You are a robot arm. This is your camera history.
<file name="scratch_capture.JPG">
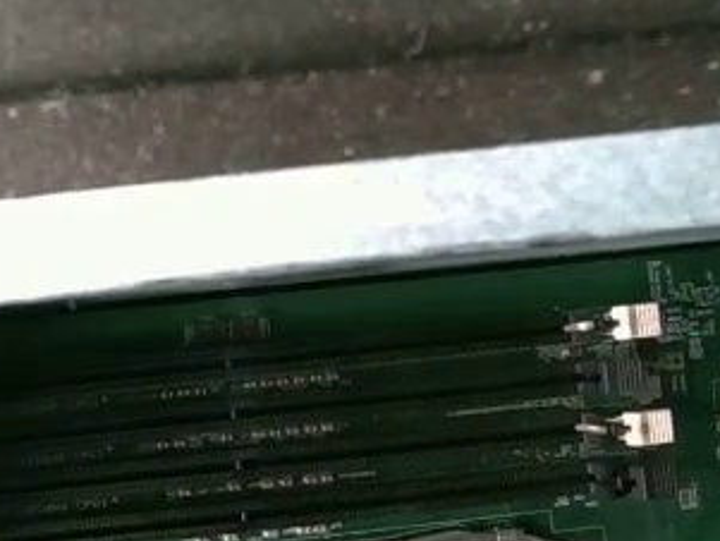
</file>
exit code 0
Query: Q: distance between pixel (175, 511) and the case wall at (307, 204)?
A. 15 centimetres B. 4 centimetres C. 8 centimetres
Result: A
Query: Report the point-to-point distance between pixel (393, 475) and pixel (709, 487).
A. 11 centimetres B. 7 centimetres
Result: B
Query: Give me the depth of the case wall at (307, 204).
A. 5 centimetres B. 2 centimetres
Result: A
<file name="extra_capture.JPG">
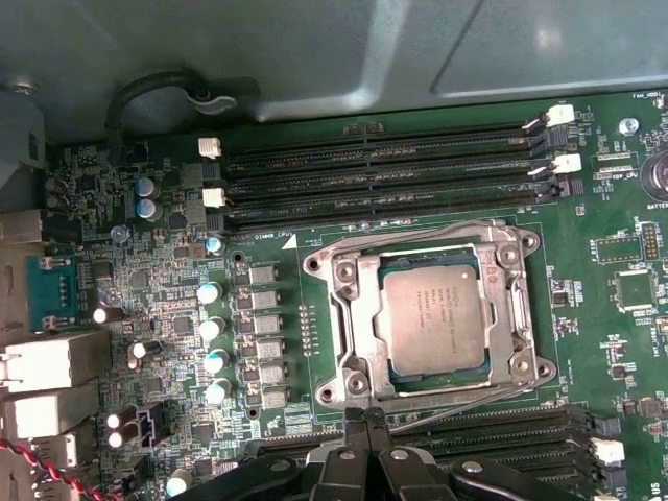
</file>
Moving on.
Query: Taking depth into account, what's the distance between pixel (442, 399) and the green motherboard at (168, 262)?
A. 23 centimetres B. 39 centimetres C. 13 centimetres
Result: C
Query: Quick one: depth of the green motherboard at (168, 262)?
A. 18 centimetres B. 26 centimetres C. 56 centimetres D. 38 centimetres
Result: A
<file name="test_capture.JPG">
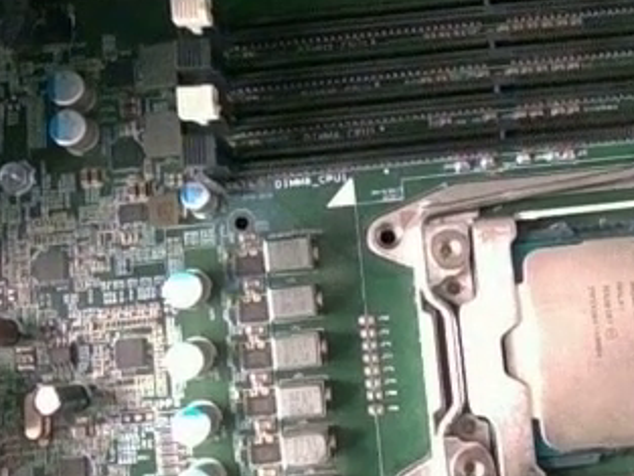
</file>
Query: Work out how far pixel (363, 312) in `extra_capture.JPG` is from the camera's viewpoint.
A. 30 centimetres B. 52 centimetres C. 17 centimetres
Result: C
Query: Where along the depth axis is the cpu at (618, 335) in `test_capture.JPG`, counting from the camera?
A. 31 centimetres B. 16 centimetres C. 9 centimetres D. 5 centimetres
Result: B
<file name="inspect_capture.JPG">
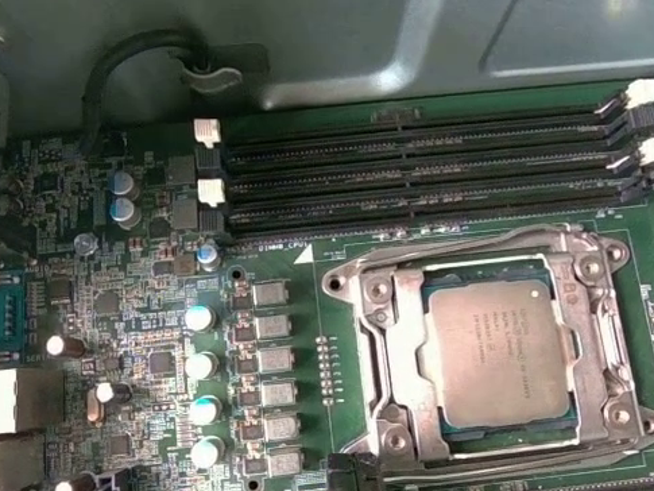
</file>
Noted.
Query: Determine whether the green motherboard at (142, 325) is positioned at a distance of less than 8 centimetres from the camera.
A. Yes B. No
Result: B
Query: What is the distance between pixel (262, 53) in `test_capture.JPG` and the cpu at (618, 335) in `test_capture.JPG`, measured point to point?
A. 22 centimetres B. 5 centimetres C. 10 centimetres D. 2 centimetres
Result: C
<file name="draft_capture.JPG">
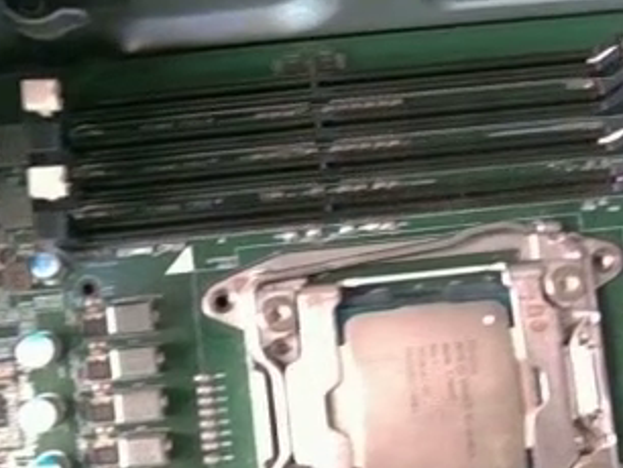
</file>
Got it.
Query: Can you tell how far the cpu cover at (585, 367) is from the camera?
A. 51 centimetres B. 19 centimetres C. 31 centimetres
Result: B
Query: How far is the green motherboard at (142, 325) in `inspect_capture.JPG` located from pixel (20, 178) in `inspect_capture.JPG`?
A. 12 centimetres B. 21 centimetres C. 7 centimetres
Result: C
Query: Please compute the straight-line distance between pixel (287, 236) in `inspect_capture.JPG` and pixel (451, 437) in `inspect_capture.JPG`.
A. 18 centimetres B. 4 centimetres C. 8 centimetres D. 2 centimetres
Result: C
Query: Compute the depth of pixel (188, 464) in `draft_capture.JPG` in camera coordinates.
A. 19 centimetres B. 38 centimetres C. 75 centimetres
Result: A
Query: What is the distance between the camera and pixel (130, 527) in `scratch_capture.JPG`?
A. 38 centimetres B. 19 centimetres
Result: B
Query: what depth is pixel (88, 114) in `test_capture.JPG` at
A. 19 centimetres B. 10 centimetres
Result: A
